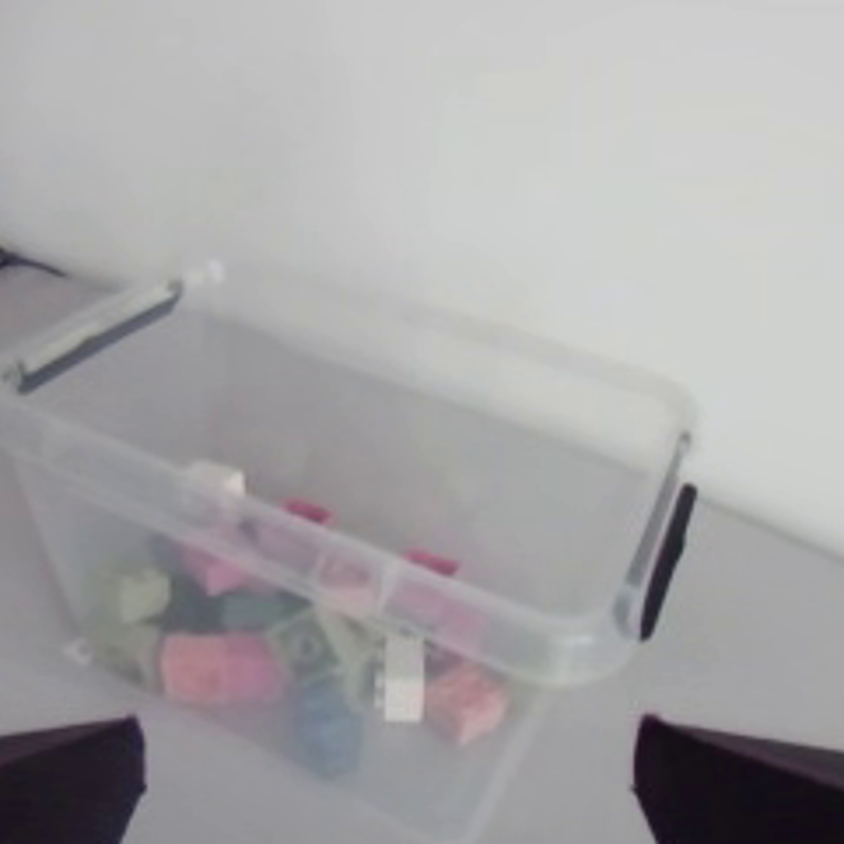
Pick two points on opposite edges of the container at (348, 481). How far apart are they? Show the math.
Actual span ≈ 22.2 cm
Edge pixels: (231, 725), (378, 302)
Span in the image = √((378 - 231)² + (725 - 302)²) = 448 px
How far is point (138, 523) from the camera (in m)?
0.271
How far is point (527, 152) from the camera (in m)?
0.537
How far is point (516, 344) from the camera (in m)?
0.368
